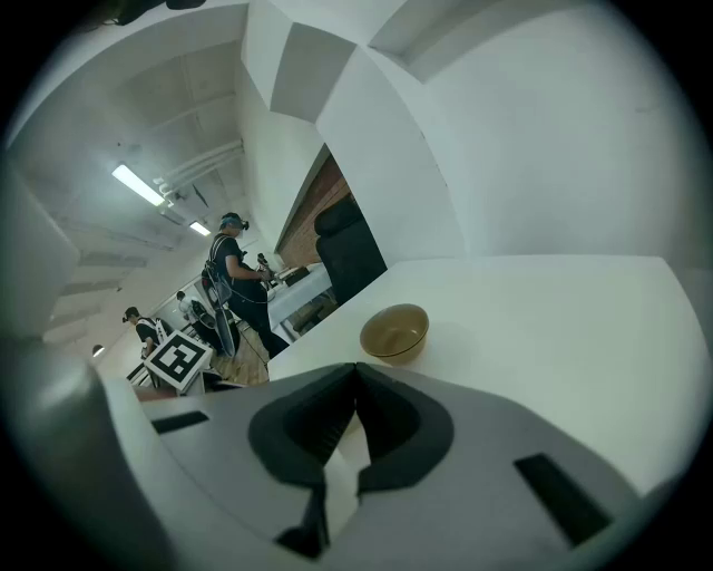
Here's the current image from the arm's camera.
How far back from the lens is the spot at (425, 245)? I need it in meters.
~0.544 m
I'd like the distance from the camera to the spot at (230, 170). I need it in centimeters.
~238.2 cm
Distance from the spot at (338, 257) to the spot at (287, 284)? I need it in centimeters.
~75.0 cm
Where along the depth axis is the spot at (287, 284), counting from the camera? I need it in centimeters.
~153.6 cm
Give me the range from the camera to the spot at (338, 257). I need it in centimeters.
~103.7 cm
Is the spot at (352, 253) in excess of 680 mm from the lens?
yes
